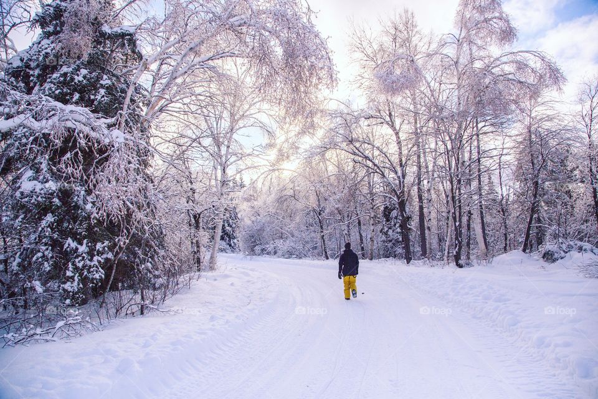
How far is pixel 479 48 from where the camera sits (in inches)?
508

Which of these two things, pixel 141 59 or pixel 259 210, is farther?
pixel 259 210

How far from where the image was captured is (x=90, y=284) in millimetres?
5668

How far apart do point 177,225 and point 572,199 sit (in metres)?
26.6

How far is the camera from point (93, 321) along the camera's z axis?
5.78 meters

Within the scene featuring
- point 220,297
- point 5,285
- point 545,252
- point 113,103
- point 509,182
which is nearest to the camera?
point 5,285

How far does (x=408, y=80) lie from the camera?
40.5 ft

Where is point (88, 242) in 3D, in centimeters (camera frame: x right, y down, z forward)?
(-446, 92, 577)

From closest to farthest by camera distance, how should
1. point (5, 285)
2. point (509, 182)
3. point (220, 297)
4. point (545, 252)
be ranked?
point (5, 285), point (220, 297), point (545, 252), point (509, 182)

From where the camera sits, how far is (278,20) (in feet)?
16.5

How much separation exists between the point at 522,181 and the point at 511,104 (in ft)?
27.9

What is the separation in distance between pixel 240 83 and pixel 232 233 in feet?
119

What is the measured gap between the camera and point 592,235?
693 inches

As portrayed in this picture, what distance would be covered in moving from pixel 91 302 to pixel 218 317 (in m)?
2.93

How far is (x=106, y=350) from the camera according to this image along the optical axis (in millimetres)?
4164

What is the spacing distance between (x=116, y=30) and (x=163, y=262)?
582cm

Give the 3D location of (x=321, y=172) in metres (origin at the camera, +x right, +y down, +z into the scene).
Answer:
(1.84, -2.20, 22.09)

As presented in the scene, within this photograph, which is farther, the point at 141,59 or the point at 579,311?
the point at 141,59

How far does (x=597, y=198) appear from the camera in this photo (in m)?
15.3

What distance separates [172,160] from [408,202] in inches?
921

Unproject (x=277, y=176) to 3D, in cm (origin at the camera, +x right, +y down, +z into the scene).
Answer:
(-143, -152, 1816)

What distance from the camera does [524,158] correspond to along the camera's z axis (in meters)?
15.4

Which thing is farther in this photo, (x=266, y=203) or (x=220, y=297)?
(x=266, y=203)
